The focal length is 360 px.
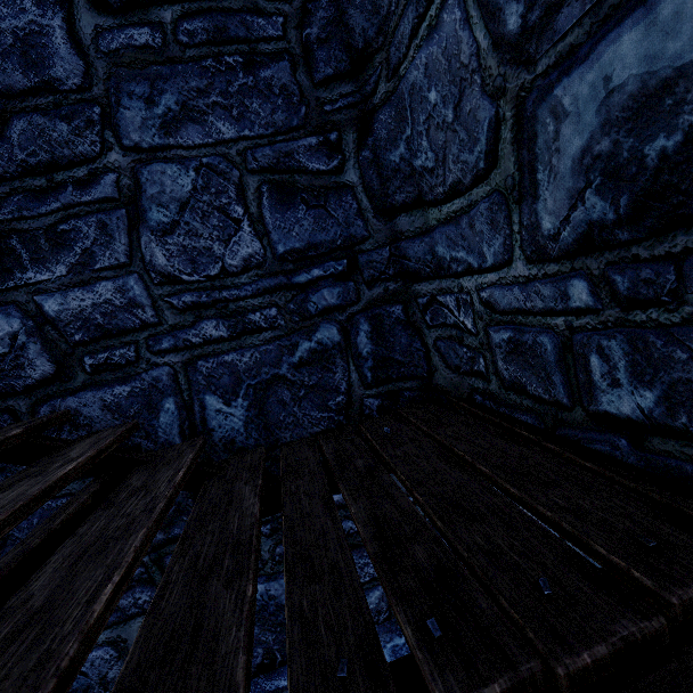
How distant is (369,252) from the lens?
2643mm

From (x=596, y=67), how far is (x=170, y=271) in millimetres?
2371

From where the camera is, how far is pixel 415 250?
247cm

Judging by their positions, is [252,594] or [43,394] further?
[43,394]

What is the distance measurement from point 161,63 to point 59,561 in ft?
9.12

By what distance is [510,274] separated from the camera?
1676 mm

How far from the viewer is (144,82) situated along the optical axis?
7.66 feet

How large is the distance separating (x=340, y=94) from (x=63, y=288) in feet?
7.32

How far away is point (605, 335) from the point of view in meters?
1.27

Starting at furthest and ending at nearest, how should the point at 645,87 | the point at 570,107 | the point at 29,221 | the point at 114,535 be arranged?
the point at 29,221 → the point at 114,535 → the point at 570,107 → the point at 645,87

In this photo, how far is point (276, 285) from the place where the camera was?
2.58m

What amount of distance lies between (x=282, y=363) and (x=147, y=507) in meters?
1.31

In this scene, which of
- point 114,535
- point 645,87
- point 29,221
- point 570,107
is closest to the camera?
point 645,87

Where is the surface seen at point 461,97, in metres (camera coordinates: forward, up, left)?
(1.67, 1.14, -0.52)

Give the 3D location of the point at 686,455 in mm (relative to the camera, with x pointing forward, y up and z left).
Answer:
(1111, -333, -1043)

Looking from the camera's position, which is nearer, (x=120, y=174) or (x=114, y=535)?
(x=114, y=535)

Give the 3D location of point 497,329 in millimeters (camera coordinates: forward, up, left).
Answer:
(1895, 88, -786)

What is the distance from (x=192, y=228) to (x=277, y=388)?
4.02ft

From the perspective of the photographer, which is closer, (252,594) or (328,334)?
(252,594)

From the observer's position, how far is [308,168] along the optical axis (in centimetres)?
256

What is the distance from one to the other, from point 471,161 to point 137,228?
2064 mm

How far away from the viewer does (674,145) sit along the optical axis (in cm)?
92

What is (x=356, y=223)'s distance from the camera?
2629 millimetres
